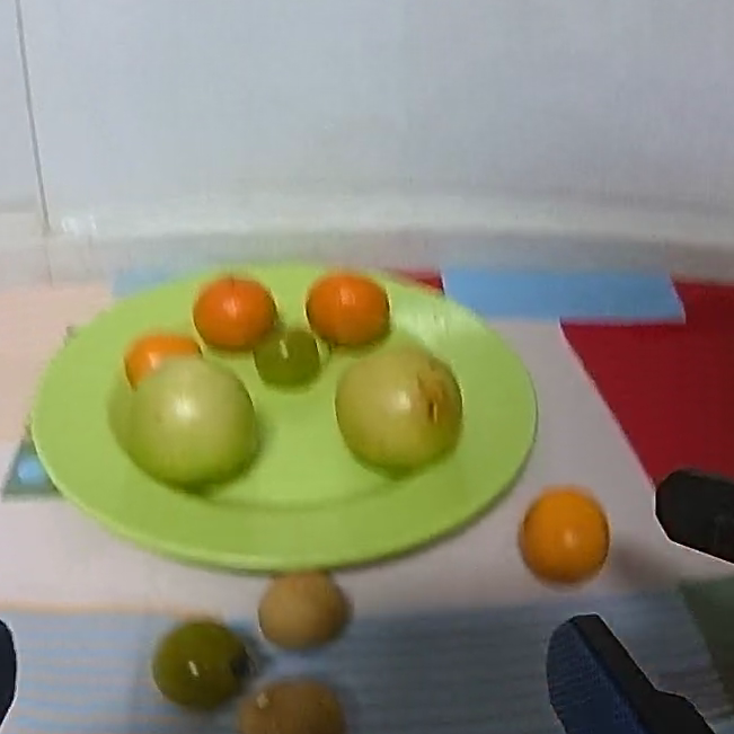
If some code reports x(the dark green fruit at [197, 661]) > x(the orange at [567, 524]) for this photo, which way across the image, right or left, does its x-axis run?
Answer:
left
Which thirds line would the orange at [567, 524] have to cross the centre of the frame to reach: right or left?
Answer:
left
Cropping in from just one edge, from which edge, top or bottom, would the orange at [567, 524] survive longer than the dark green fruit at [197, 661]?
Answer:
bottom
